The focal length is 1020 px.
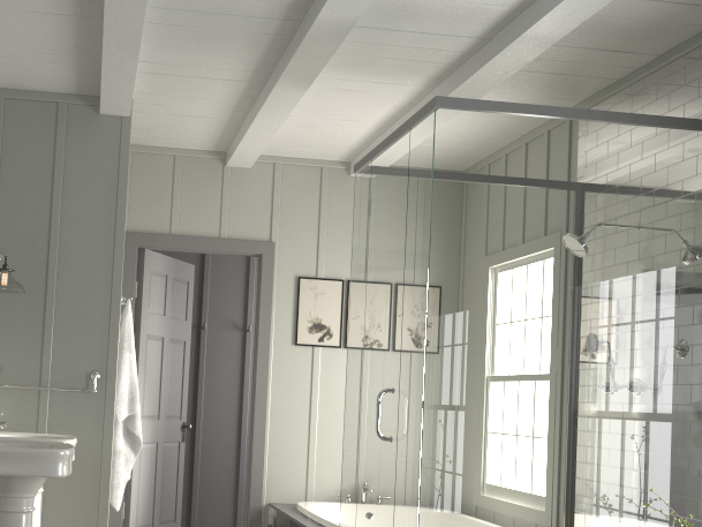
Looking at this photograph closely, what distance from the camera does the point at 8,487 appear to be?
3924 mm

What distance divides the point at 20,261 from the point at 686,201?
3.33 metres

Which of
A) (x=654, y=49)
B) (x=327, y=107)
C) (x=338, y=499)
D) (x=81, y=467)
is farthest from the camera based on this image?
(x=338, y=499)

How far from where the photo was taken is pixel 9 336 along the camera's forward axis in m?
5.37

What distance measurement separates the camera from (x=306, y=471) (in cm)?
673

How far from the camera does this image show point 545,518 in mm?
4051

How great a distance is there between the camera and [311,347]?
269 inches

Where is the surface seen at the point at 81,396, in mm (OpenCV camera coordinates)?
(-1475, 724, 5433)

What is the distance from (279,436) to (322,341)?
2.28 ft

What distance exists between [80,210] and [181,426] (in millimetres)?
2230

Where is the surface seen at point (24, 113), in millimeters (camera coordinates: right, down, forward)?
(-1804, -840, 5545)

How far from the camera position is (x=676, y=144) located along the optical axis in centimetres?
438

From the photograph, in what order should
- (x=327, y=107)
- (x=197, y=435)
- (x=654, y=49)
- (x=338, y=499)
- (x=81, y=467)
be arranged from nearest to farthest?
(x=654, y=49) → (x=81, y=467) → (x=327, y=107) → (x=338, y=499) → (x=197, y=435)

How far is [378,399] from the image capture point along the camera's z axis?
170 inches

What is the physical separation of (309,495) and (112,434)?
68.4 inches

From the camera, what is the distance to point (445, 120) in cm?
415

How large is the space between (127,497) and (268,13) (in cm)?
347

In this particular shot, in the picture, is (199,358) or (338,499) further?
(199,358)

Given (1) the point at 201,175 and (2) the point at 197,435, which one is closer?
(1) the point at 201,175

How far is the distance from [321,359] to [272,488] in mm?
919

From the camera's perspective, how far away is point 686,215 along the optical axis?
4.35 m

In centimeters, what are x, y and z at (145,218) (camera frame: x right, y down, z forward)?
(-135, -30, 666)

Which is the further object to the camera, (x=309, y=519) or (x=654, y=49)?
(x=309, y=519)
